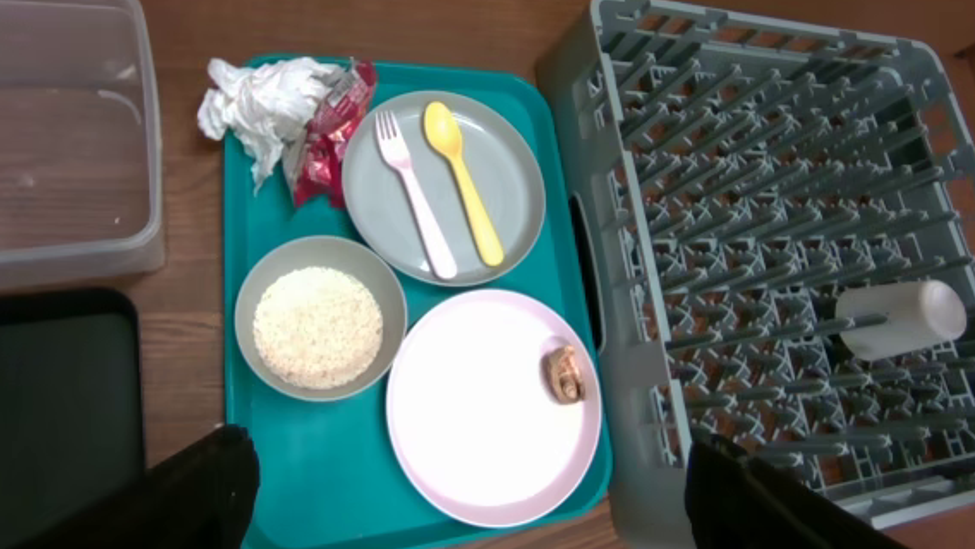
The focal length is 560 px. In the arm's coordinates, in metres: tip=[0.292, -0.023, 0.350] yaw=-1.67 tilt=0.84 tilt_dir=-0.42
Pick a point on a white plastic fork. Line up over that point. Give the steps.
White plastic fork: at (390, 138)
Spot straight below the gripper: (311, 445)
Gap right in the image ≈ 0.041 m
Gap up in the image ≈ 0.260 m
Image right, in the arm's axes = (cos(yaw), sin(yaw)) = (cos(-1.67), sin(-1.67)) = (-0.099, -0.995)
Image up, in the arm's axes = (-sin(yaw), cos(yaw)) = (0.995, -0.099)
Move = gap right × image right + gap up × image up = 0.041 × (-0.099, -0.995) + 0.260 × (0.995, -0.099) = (0.255, -0.067) m
Target = tip + move = (0.292, -0.023) + (0.255, -0.067) = (0.547, -0.090) m
Length of the move = √(0.255² + (-0.067)²) = 0.264 m
Lined up already (within 0.02 m)? 0.264 ≥ 0.02, so no
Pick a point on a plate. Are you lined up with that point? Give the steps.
Plate: at (493, 445)
Spot straight below the gripper: (311, 445)
Gap right in the image ≈ 0.143 m
Gap up in the image ≈ 0.002 m
Image right, in the arm's axes = (cos(yaw), sin(yaw)) = (cos(-1.67), sin(-1.67)) = (-0.099, -0.995)
Image up, in the arm's axes = (-sin(yaw), cos(yaw)) = (0.995, -0.099)
Move = gap right × image right + gap up × image up = 0.143 × (-0.099, -0.995) + 0.002 × (0.995, -0.099) = (-0.012, -0.142) m
Target = tip + move = (0.292, -0.023) + (-0.012, -0.142) = (0.280, -0.165) m
Length of the move = √((-0.012)² + (-0.142)²) = 0.143 m
Lined up (within 0.02 m)? 0.143 ≥ 0.02, so no
